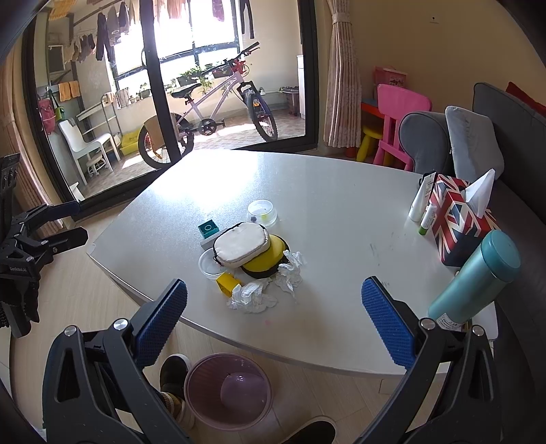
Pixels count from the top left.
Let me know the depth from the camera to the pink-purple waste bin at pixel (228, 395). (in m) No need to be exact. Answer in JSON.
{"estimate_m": 0.48}
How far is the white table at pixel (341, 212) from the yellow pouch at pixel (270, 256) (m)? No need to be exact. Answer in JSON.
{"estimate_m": 0.20}
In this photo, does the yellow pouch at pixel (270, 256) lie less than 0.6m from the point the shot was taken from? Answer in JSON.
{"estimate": true}
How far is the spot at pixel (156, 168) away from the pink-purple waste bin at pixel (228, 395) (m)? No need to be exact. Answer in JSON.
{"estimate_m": 1.69}
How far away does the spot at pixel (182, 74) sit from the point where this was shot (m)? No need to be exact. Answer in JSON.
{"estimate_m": 2.15}
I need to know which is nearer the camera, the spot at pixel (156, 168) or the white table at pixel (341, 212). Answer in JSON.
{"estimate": "white table at pixel (341, 212)"}
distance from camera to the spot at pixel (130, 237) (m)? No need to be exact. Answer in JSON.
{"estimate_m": 0.41}
